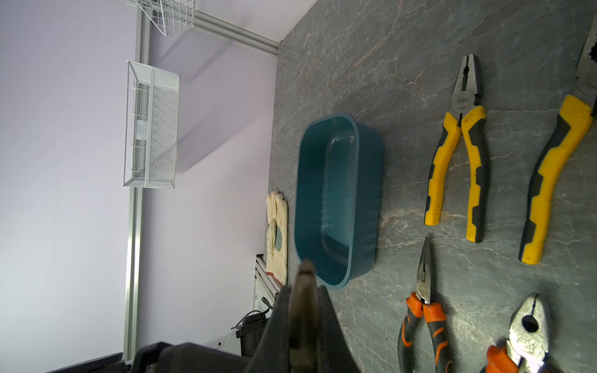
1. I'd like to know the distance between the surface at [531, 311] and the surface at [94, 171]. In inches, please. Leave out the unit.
33.4
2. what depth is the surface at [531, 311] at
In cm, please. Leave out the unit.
16.7
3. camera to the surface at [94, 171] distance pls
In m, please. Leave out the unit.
0.564
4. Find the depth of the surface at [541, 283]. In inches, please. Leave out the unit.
6.9
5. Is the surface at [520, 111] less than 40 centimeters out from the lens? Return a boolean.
true
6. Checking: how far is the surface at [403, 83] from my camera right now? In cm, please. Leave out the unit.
29.2
